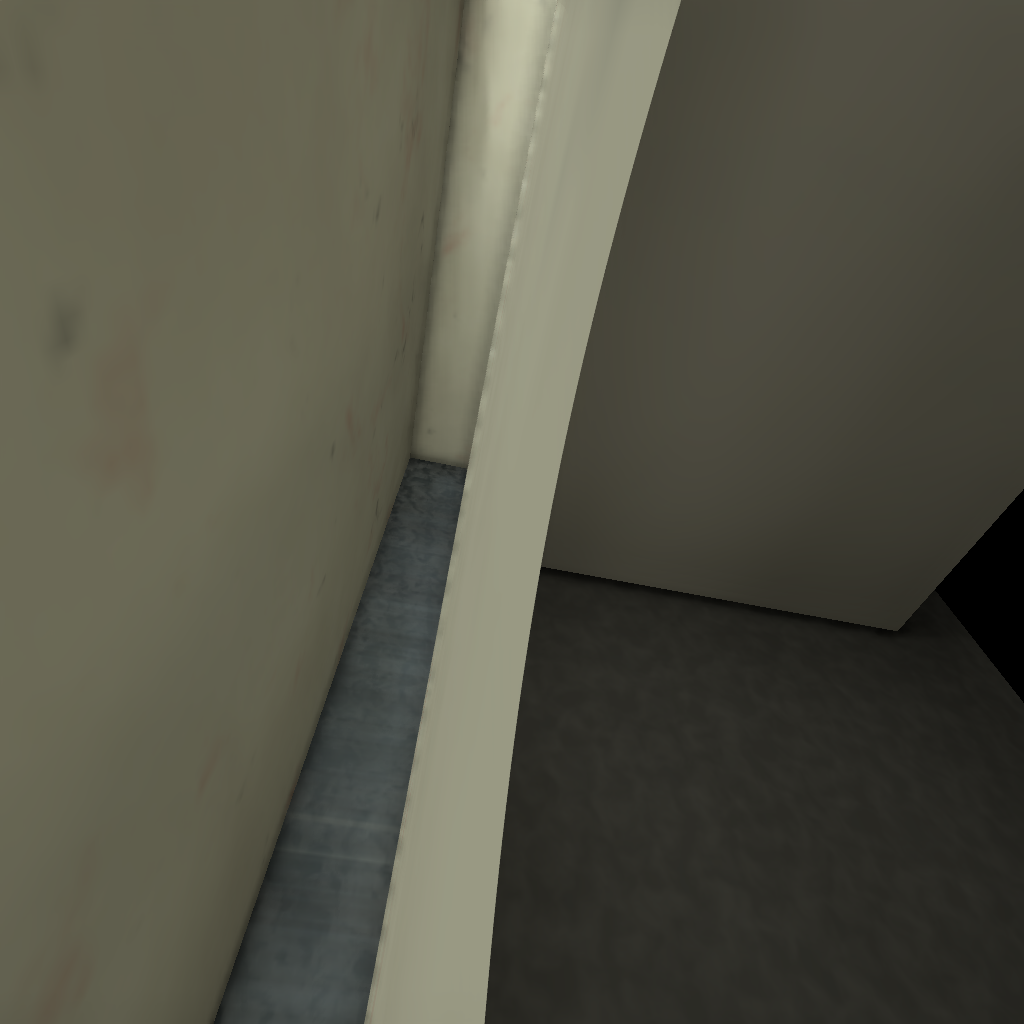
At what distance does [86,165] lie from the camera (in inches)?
8.37

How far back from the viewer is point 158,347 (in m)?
0.281

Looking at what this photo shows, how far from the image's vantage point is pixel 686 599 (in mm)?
1372

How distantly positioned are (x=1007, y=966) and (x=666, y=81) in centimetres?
136.9

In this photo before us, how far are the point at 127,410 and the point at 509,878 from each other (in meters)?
0.803

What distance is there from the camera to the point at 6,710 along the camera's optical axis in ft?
0.736

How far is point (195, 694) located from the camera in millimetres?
407

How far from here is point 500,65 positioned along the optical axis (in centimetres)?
107.8

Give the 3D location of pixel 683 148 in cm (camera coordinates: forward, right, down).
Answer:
(84.9, 25.0, -53.1)

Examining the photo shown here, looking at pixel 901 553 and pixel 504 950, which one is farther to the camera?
pixel 901 553

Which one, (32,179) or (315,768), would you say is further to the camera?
(315,768)

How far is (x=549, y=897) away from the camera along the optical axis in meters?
0.806

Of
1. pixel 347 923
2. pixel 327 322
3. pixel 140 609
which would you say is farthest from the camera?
pixel 347 923

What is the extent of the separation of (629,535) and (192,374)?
105.7 centimetres

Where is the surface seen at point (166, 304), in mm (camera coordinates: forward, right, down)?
(281, -167, -100)

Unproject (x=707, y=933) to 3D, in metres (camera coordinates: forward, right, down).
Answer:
(0.811, 0.273, 0.588)

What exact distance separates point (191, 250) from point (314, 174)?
0.656ft

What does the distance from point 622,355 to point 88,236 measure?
907 millimetres

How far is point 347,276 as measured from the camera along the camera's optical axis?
0.598 meters

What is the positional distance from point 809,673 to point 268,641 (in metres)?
1.145

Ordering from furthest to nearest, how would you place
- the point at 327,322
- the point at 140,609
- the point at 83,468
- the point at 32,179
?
the point at 327,322
the point at 140,609
the point at 83,468
the point at 32,179

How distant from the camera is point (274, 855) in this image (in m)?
0.767

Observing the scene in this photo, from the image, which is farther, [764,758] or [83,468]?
[764,758]
